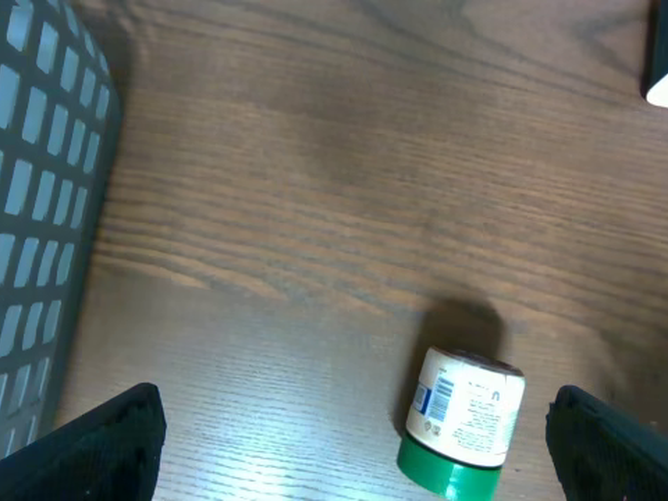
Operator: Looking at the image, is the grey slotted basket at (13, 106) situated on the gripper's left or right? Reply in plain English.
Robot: Relative to the gripper, the grey slotted basket at (13, 106) is on the left.
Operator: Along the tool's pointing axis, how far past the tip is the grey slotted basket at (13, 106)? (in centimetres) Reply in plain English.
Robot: The approach-axis offset between the TCP and the grey slotted basket at (13, 106) is 14.0 cm.
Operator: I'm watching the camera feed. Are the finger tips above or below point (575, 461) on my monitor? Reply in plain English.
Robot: In the picture, the finger tips are above point (575, 461).
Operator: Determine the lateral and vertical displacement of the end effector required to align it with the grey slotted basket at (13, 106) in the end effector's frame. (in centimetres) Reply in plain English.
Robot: In the end effector's frame, pointing the fingers straight at the grey slotted basket at (13, 106) calls for a shift of 15.3 cm to the left and 4.2 cm up.
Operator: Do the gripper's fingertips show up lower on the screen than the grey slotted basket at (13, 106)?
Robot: Yes.
